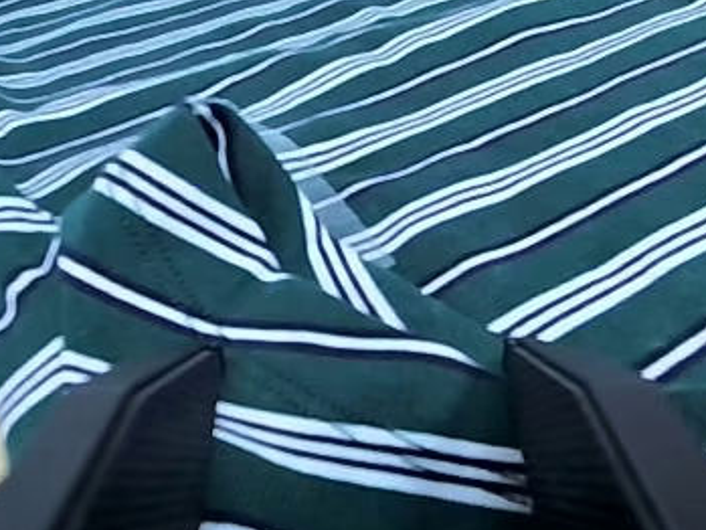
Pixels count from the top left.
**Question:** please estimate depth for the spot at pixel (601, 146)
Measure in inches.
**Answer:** 6.0

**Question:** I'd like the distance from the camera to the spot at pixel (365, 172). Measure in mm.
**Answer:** 146

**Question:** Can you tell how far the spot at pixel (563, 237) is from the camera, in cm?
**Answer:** 13.1

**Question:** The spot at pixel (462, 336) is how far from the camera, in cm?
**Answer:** 10.8

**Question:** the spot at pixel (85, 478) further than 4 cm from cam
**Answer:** Yes

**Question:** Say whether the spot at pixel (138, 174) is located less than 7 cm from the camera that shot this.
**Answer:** No

